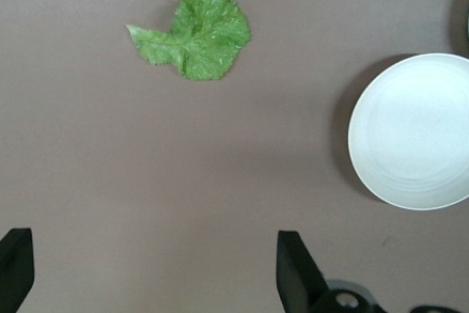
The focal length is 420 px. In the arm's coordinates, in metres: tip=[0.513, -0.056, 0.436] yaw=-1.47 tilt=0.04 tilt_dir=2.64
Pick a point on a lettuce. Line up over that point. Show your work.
Lettuce: at (209, 31)
Going straight down, the gripper lands at: (180, 104)
Gap right in the picture ≈ 0.043 m
Gap up in the picture ≈ 0.103 m
Picture right, in the arm's axes = (cos(yaw), sin(yaw)) = (cos(-1.47), sin(-1.47)) = (0.101, -0.995)
Picture up, in the arm's axes = (-sin(yaw), cos(yaw)) = (0.995, 0.101)
Move = gap right * picture right + gap up * picture up = 0.043 * (0.101, -0.995) + 0.103 * (0.995, 0.101) = (0.107, -0.032) m
New position = tip + move = (0.513, -0.056) + (0.107, -0.032) = (0.620, -0.088) m
Length of the move = sqrt(0.107^2 + (-0.032)^2) = 0.112 m
Lined up before moving (within 0.02 m)? 0.112 >= 0.02, so no
